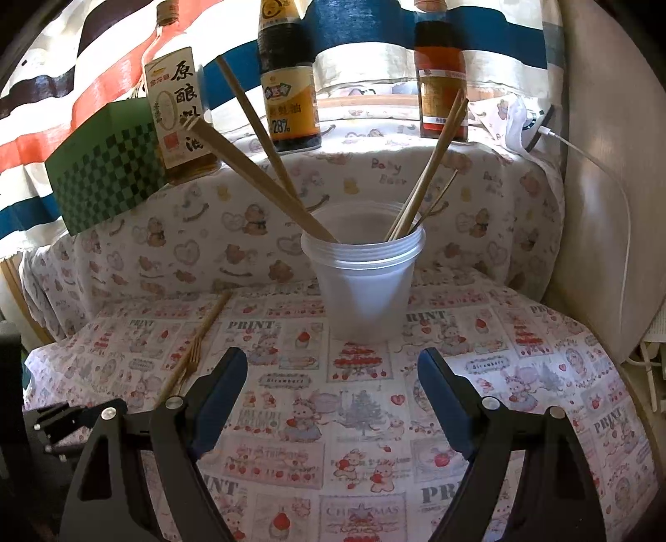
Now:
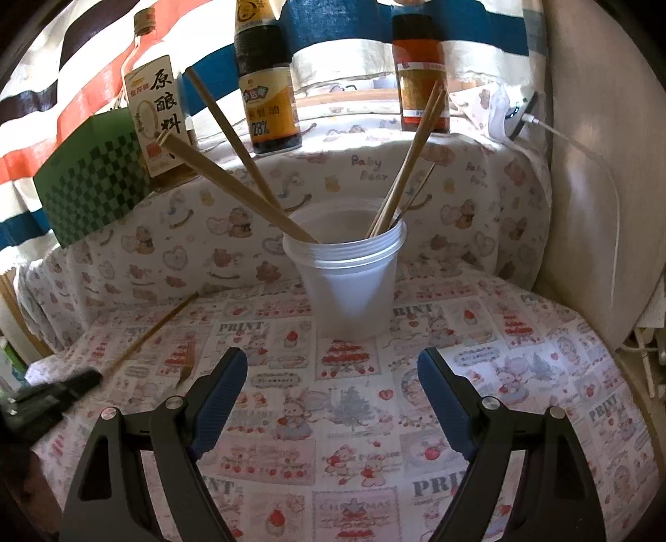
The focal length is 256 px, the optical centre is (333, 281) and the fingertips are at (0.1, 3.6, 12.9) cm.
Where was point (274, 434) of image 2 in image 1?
[282, 436]
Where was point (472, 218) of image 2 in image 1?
[486, 227]
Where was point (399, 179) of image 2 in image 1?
[420, 184]
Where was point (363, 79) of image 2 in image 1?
[386, 82]
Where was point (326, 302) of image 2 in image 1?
[342, 303]
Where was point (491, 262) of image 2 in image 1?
[503, 272]
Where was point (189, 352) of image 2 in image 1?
[195, 348]
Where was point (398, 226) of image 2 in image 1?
[418, 231]
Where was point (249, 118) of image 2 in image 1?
[269, 115]
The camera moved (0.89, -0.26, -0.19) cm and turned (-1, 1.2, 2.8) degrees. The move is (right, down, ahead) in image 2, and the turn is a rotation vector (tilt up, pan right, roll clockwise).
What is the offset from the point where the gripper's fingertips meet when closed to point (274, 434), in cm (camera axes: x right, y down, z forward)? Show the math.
Match in image 1: (282, 436)
Lens distortion: too large to triangulate
Depth by eye: about 16.1 cm
Right of the camera: about -4.4 cm
Down from the camera: about 11.3 cm
From the fingertips = (right, down, depth) - fingertips = (-4.4, 11.3, 16.1) - (0.1, 3.6, 12.9) = (-4.5, 7.7, 3.2) cm
If I closed now, would that point be between the fingertips? no
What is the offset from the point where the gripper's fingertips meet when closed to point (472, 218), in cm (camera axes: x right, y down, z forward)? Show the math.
Match in image 1: (486, 227)
Lens distortion: too large to triangulate
Depth by eye: about 27.3 cm
Right of the camera: about 17.1 cm
Down from the camera: about -7.7 cm
From the fingertips = (right, down, depth) - fingertips = (17.1, -7.7, 27.3) - (0.1, 3.6, 12.9) = (17.0, -11.3, 14.4) cm
If I closed now, would that point be between the fingertips? no
